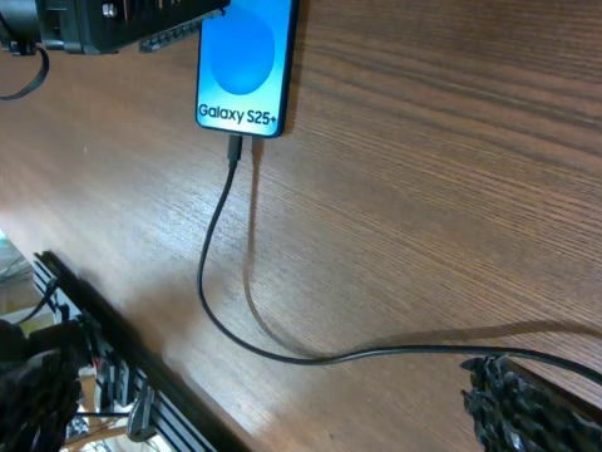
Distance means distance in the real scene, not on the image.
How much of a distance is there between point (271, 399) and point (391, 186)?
0.687ft

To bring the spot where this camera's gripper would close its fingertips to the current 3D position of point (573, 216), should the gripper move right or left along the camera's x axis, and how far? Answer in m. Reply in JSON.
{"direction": "right", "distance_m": 0.133}

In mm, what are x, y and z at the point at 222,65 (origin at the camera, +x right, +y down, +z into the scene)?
(-61, -123, 309)

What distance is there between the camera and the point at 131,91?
16.05 inches

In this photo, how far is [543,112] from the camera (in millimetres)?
198

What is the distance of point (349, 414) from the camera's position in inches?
11.58

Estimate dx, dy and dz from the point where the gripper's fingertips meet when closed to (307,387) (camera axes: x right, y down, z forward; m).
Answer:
(0.013, 0.089, 0.220)

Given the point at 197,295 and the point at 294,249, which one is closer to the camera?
the point at 294,249

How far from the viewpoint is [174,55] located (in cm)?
35.7

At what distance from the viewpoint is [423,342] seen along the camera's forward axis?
252 mm

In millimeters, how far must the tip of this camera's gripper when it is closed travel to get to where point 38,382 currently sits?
49

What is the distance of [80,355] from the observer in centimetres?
46.6

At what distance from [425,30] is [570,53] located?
69 mm

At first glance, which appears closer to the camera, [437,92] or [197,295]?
[437,92]

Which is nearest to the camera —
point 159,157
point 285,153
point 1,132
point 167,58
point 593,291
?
point 593,291

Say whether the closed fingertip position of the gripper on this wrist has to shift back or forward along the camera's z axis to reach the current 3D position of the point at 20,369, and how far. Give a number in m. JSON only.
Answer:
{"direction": "back", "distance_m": 0.019}

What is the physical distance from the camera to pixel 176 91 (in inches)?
14.26

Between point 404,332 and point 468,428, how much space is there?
63 mm

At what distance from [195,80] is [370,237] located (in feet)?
0.677

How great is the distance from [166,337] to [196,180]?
184mm

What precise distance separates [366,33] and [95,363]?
0.469 meters

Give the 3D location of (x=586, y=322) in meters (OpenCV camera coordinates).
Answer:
(0.133, 0.045, 0.200)

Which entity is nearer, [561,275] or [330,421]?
[561,275]

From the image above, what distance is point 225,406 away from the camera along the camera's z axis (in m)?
0.384

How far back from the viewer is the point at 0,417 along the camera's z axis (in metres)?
0.068

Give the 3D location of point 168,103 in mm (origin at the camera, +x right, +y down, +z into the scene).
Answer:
(-124, -115, 371)

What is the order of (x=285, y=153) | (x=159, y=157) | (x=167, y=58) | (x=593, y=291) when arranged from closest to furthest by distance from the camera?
(x=593, y=291), (x=285, y=153), (x=167, y=58), (x=159, y=157)
